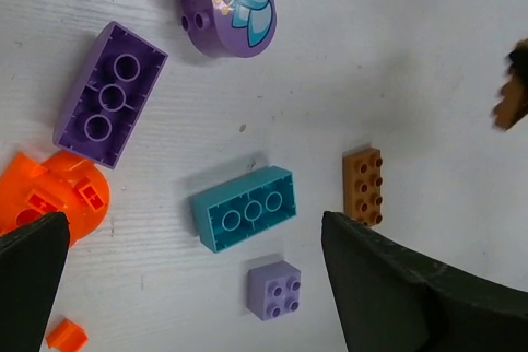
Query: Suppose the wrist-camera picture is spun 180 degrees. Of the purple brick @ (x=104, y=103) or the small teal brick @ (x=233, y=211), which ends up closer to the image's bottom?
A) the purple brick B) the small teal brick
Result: A
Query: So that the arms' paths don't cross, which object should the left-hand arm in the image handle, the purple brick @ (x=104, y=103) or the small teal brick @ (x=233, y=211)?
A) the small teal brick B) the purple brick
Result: B
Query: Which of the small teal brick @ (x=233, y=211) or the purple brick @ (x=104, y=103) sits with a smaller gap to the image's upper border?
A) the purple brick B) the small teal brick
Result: A
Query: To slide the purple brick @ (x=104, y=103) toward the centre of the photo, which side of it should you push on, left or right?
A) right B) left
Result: B
